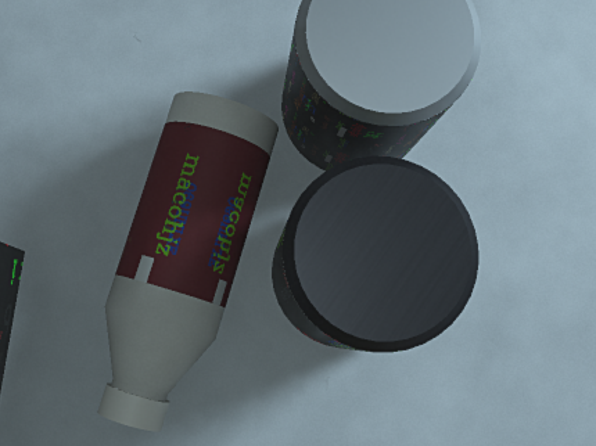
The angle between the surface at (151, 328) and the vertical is 66°.
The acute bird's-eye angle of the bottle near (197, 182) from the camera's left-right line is 74°.
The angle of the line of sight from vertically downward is 9°.
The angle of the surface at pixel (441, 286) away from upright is 90°.
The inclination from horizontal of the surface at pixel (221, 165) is 16°.
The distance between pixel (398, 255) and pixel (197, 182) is 0.10 m.
